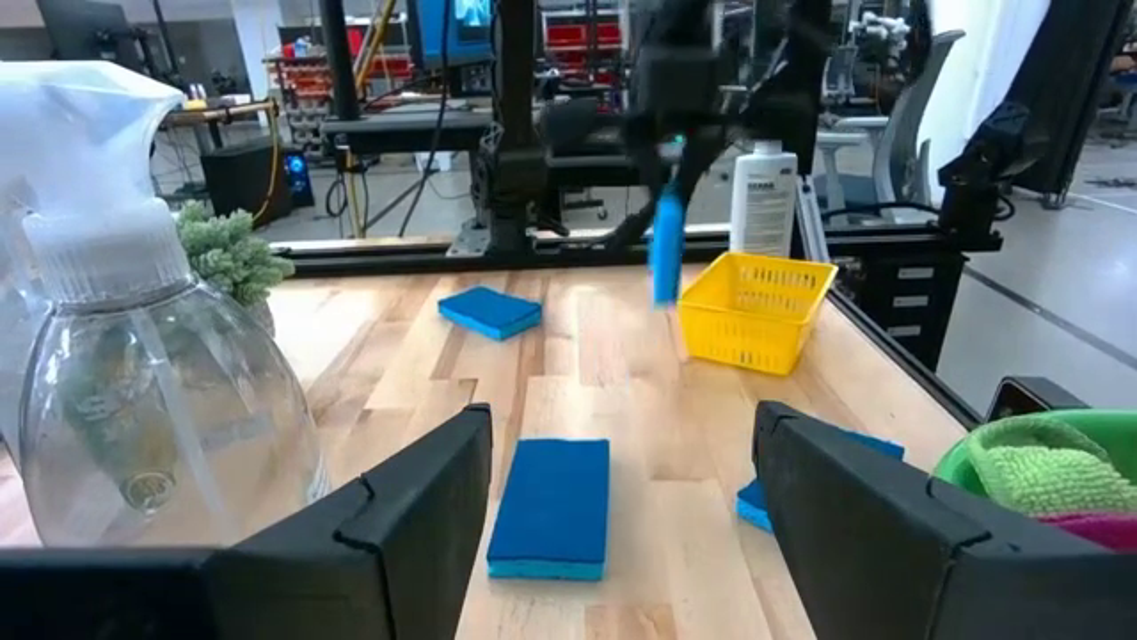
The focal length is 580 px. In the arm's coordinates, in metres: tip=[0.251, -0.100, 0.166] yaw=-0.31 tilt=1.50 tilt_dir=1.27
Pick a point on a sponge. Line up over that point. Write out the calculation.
Sponge: pixel (551, 527)
Where the gripper would land: below the picture
Offset right in the picture ≈ -0.028 m
Offset up in the picture ≈ 0.158 m
Picture right, in the arm's axes = (cos(yaw), sin(yaw)) = (cos(-0.31), sin(-0.31)) = (0.952, -0.305)
Picture up, in the arm's axes = (-sin(yaw), cos(yaw)) = (0.305, 0.952)
Move = offset right · picture right + offset up · picture up = -0.028 · (0.952, -0.305) + 0.158 · (0.305, 0.952) = (0.022, 0.159) m
Target = tip + move = (0.251, -0.100) + (0.022, 0.159) = (0.273, 0.059) m
Length of the move = √(0.022² + 0.159²) = 0.161 m
Lined up before the move (within 0.02 m)? 0.161 ≥ 0.02, so no
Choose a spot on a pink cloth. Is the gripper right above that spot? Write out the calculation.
Pink cloth: pixel (1107, 530)
Where the gripper would land: below the picture
Offset right in the picture ≈ 0.117 m
Offset up in the picture ≈ 0.012 m
Picture right, in the arm's axes = (cos(yaw), sin(yaw)) = (cos(-0.31), sin(-0.31)) = (0.952, -0.305)
Picture up, in the arm's axes = (-sin(yaw), cos(yaw)) = (0.305, 0.952)
Move = offset right · picture right + offset up · picture up = 0.117 · (0.952, -0.305) + 0.012 · (0.305, 0.952) = (0.115, -0.024) m
Target = tip + move = (0.251, -0.100) + (0.115, -0.024) = (0.366, -0.124) m
Length of the move = √(0.115² + (-0.024)²) = 0.117 m
Lined up (within 0.02 m)? 0.117 ≥ 0.02, so no
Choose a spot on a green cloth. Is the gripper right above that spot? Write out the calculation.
Green cloth: pixel (1043, 468)
Where the gripper would land: below the picture
Offset right in the picture ≈ 0.112 m
Offset up in the picture ≈ 0.028 m
Picture right, in the arm's axes = (cos(yaw), sin(yaw)) = (cos(-0.31), sin(-0.31)) = (0.952, -0.305)
Picture up, in the arm's axes = (-sin(yaw), cos(yaw)) = (0.305, 0.952)
Move = offset right · picture right + offset up · picture up = 0.112 · (0.952, -0.305) + 0.028 · (0.305, 0.952) = (0.115, -0.008) m
Target = tip + move = (0.251, -0.100) + (0.115, -0.008) = (0.366, -0.108) m
Length of the move = √(0.115² + (-0.008)²) = 0.115 m
Lined up (within 0.02 m)? 0.115 ≥ 0.02, so no
